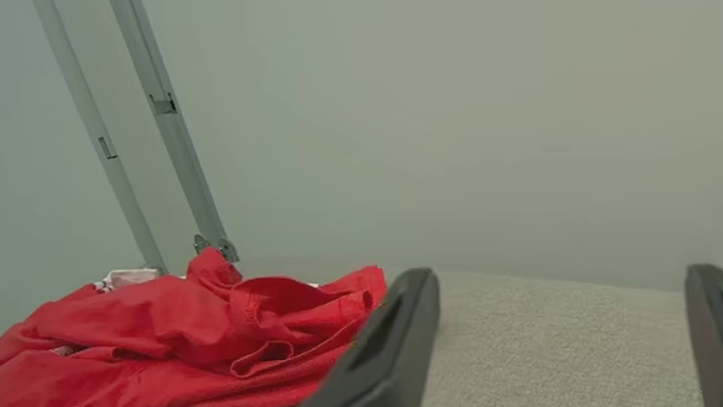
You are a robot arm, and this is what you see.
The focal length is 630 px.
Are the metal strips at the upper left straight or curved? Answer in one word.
Straight
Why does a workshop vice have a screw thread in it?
The screw thread turns the handle's rotation into a strong, steady clamping force between the jaws.
Which of these two is further from the camera: point column 547, row 171, point column 198, row 43? Tell me briefly.
Probably point column 198, row 43.
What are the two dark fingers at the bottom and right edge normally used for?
They are gripper fingers, normally used for grasping and holding objects.
What distance is the garment seen at column 132, row 370 from the camera at? (in centimeters) Tell me briefly.
Roughly 41.6 cm.
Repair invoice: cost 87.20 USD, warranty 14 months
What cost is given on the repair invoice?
The repair invoice gives a cost of 87.20 USD.
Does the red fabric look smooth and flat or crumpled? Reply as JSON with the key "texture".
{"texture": "crumpled"}
